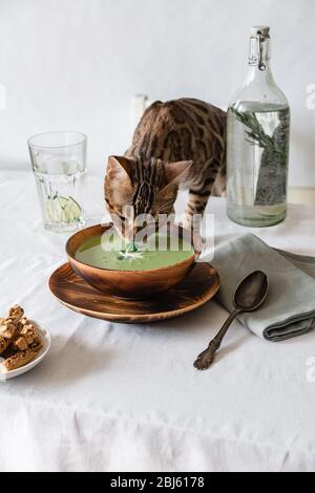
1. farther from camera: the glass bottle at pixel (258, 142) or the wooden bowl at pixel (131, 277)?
the glass bottle
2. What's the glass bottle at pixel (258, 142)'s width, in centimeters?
9.4 cm
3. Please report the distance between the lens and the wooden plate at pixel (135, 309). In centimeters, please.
114.4 cm
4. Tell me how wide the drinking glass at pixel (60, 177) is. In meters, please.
0.078 m
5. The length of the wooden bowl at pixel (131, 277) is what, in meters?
0.144 m
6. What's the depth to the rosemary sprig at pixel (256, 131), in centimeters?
141.6 cm
